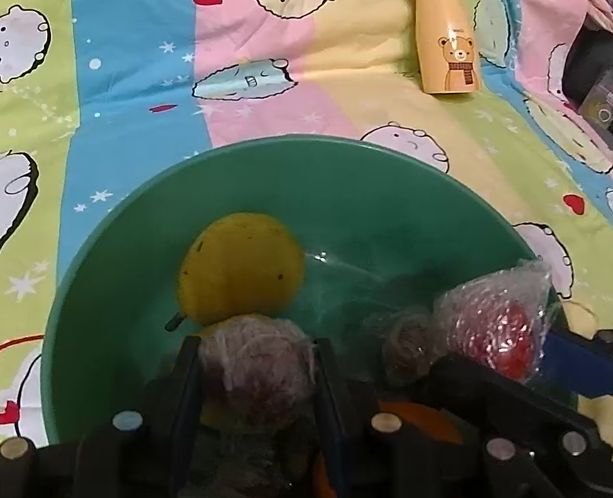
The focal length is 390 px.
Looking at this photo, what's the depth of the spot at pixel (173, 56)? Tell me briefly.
I'd estimate 32.3cm.
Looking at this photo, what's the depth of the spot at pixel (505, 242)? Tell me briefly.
I'd estimate 16.4cm.
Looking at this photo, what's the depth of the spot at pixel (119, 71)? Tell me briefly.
I'd estimate 31.2cm.
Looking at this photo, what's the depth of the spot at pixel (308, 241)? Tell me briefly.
I'd estimate 21.2cm.
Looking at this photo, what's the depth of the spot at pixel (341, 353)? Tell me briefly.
I'd estimate 19.7cm.
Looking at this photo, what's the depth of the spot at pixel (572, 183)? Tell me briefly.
I'd estimate 33.5cm.
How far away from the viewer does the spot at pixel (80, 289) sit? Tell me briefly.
It's 12.5cm away.
